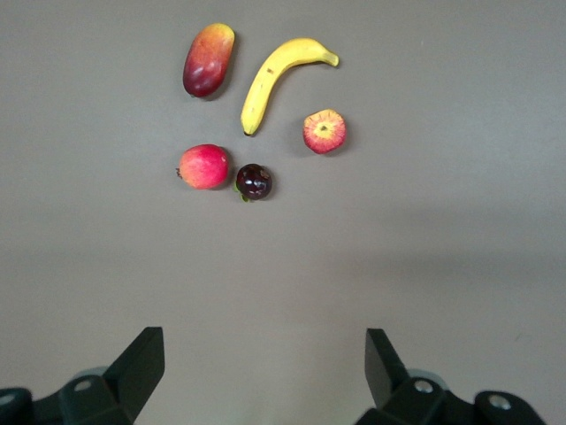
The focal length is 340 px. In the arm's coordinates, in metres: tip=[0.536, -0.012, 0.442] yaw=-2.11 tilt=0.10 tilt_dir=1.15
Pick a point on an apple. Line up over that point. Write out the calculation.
Apple: pixel (325, 132)
Going straight down, the gripper lands at: (306, 225)
Gap right in the picture ≈ 0.034 m
Gap up in the picture ≈ 0.151 m
Picture right, in the arm's axes = (cos(yaw), sin(yaw)) = (cos(-2.11), sin(-2.11)) = (-0.513, -0.858)
Picture up, in the arm's axes = (-sin(yaw), cos(yaw)) = (0.858, -0.513)
Move = gap right × picture right + gap up × picture up = 0.034 × (-0.513, -0.858) + 0.151 × (0.858, -0.513) = (0.112, -0.107) m
New position = tip + move = (0.536, -0.012) + (0.112, -0.107) = (0.648, -0.119) m
Distance to move = √(0.112² + (-0.107)²) = 0.155 m
Lined up before moving (within 0.02 m)? 0.155 ≥ 0.02, so no
